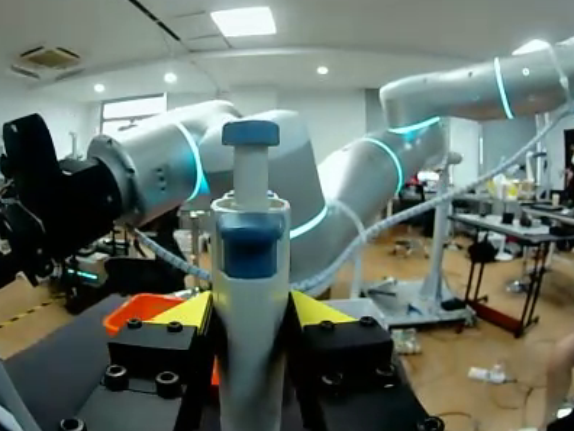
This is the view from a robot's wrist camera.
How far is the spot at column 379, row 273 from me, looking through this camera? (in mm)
3223 mm
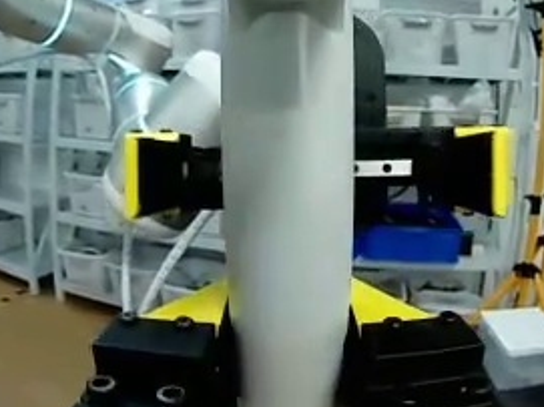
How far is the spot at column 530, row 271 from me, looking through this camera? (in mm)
1503 mm
